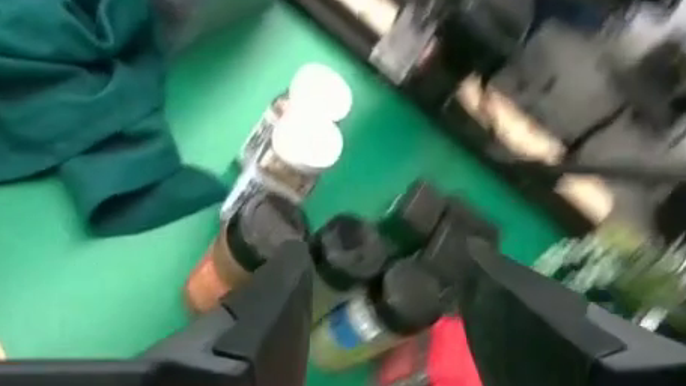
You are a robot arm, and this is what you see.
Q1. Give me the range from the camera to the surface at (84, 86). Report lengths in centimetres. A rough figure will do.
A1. 32 cm

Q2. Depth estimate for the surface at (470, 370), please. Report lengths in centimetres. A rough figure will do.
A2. 32 cm

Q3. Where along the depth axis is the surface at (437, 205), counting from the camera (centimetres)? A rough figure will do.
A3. 39 cm

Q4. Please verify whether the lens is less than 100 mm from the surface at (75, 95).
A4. no

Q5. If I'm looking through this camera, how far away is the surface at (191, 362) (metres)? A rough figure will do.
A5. 0.06 m

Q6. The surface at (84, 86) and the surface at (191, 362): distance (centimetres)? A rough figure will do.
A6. 32 cm

